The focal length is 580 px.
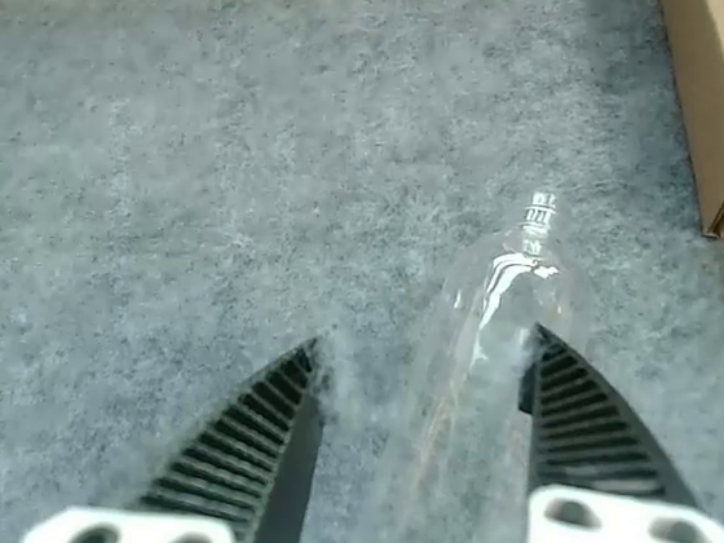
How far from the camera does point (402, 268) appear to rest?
7.86 inches

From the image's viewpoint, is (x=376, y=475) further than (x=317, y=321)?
No

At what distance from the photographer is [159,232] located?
0.228 metres

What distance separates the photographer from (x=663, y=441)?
0.524 feet

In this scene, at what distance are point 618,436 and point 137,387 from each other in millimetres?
156

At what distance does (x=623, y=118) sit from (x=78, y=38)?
26.5 cm

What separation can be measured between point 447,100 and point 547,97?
1.48 inches

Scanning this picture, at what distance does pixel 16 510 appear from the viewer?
7.32 inches

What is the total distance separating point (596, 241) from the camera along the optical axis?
0.626 feet

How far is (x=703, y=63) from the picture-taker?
0.596 ft

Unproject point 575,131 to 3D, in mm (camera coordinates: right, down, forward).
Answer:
(78, -51, 213)

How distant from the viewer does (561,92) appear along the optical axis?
0.731 ft

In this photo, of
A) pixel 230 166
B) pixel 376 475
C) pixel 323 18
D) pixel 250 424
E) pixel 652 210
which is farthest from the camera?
pixel 323 18

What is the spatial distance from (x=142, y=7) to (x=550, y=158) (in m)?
0.226

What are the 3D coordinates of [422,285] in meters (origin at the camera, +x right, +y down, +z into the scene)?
(0.020, 0.005, 0.195)

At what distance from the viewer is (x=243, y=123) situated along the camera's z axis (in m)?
0.248

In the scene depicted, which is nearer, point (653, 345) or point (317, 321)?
point (653, 345)

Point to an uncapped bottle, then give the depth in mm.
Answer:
(489, 341), 181 mm
